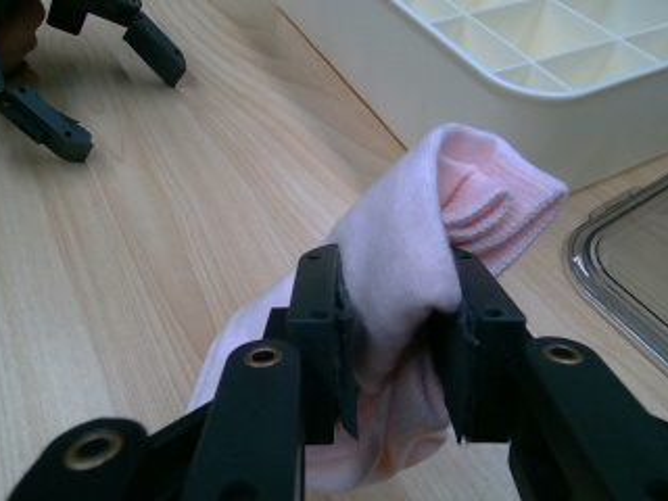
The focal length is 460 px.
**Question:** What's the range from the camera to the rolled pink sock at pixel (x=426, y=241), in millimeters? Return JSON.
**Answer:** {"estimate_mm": 82}

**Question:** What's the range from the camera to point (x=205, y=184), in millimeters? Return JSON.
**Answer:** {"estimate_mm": 241}

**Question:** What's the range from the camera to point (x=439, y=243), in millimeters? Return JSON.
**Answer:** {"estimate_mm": 82}

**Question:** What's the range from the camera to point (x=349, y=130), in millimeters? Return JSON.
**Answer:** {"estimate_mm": 272}

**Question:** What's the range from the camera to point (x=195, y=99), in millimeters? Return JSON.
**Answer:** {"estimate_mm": 289}

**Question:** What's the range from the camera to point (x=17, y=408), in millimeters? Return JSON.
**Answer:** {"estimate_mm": 168}

